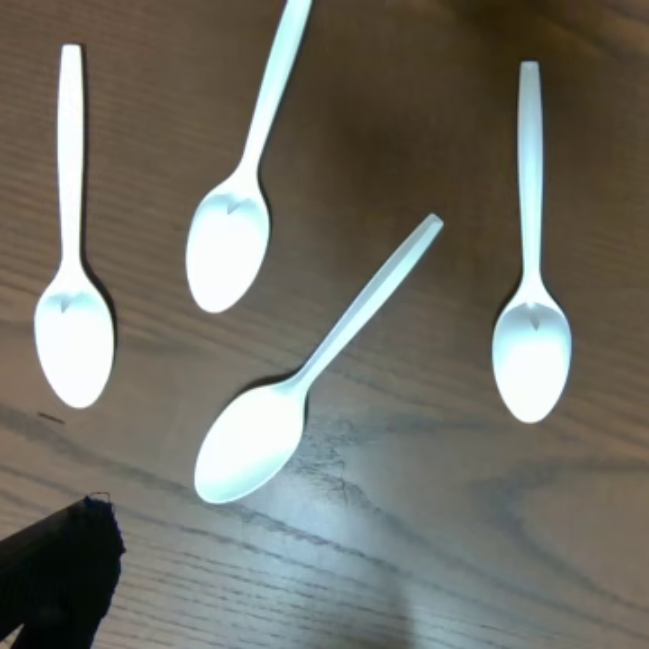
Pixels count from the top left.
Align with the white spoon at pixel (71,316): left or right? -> Easy: left.
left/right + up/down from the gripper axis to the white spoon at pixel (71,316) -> The gripper should go 15.0 centimeters to the left and 4.5 centimeters down.
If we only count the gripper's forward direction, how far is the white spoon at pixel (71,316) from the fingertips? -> That'd be 17.7 centimeters.
